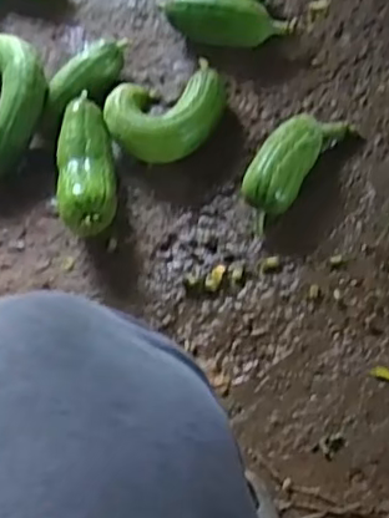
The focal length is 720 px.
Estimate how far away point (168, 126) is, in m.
0.84
